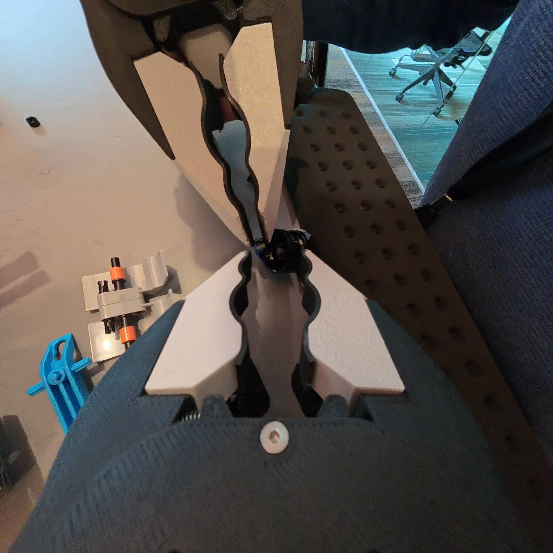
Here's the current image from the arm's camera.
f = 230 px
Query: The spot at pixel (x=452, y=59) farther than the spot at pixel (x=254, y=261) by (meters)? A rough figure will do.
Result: About 2.08 m.
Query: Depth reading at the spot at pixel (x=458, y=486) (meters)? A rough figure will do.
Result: Estimated at 0.04 m.
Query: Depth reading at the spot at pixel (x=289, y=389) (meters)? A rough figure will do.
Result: About 0.15 m from the camera.
